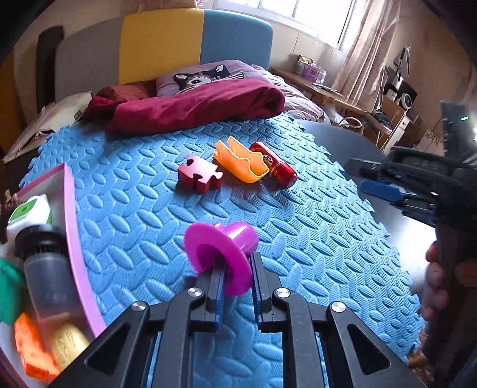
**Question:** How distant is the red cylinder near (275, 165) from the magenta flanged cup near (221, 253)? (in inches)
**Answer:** 5.5

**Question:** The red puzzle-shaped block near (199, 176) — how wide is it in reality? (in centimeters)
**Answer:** 4.9

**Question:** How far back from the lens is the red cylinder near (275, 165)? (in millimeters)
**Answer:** 205

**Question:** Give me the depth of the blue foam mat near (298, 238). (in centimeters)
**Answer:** 17.8

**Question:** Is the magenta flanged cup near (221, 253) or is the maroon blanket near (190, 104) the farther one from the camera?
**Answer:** maroon blanket

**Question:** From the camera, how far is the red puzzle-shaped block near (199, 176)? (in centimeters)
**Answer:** 18.2

